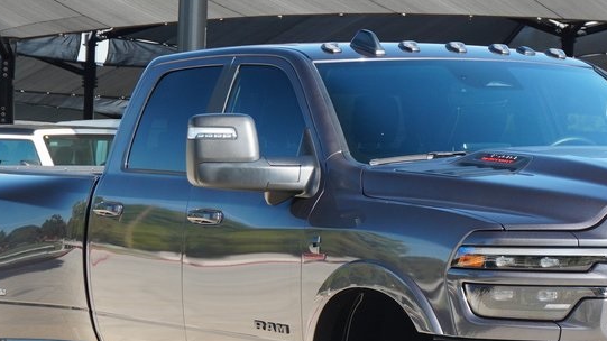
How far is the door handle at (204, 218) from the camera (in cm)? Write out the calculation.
Edges: (186, 217), (223, 217)
True size ~ 15.2 cm
Size in pixels = 223 - 186 = 37 px
Focal length ~ 2390 px
Depth = focal length * true size / size in pixels = 2390 * 15.2 / 37 = 981.8 cm
